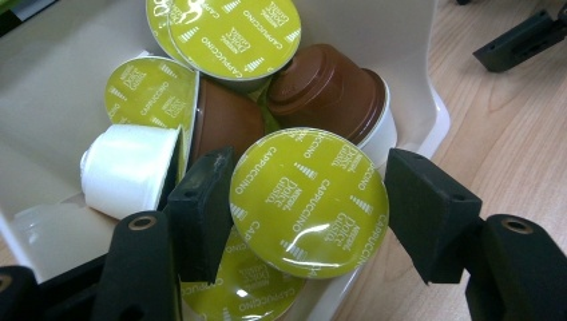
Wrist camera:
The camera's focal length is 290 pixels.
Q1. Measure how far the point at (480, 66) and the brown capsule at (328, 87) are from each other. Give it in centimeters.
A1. approx. 16.0 cm

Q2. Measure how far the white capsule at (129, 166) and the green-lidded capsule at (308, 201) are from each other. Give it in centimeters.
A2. approx. 7.8 cm

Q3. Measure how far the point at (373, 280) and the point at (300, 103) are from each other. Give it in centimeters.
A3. approx. 9.9 cm

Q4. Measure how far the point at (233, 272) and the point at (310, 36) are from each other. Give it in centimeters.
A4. approx. 11.2 cm

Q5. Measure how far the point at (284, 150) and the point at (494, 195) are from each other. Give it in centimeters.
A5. approx. 13.6 cm

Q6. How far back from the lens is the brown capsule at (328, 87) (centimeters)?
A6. approx. 11.3 cm

